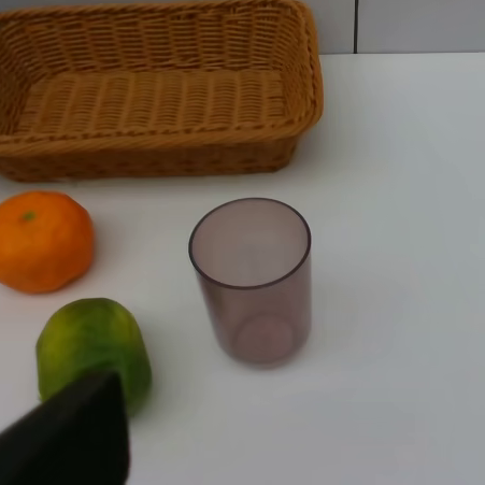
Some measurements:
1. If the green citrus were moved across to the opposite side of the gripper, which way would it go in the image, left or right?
Right.
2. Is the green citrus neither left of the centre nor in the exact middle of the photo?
No.
